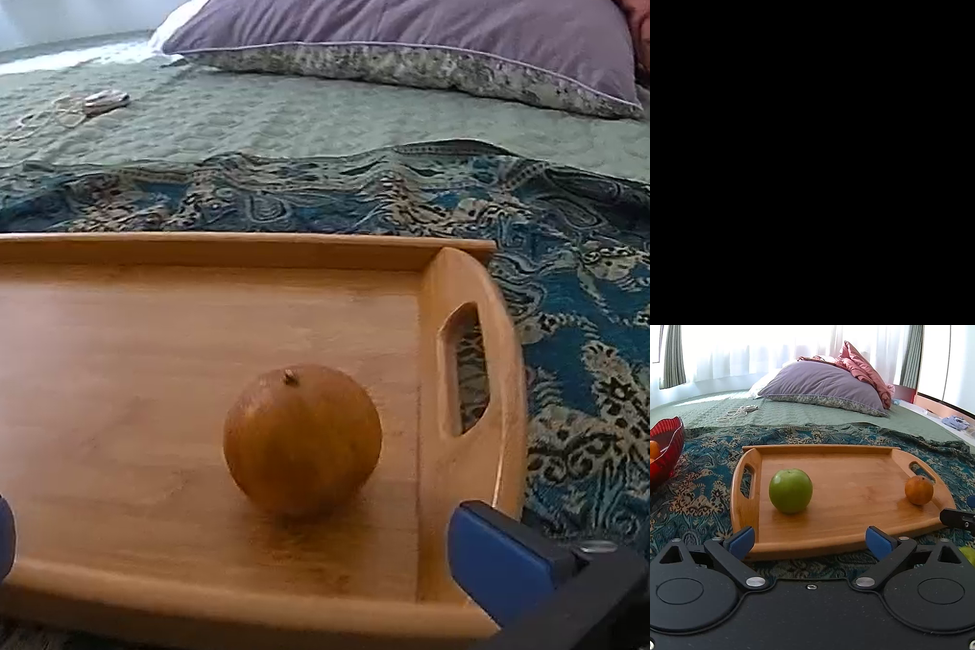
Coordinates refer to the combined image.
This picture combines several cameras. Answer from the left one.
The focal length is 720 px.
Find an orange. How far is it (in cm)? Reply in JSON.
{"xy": [301, 439], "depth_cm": 21.1}
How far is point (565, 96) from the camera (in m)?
0.708
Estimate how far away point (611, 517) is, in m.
0.213
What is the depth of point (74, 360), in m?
0.327
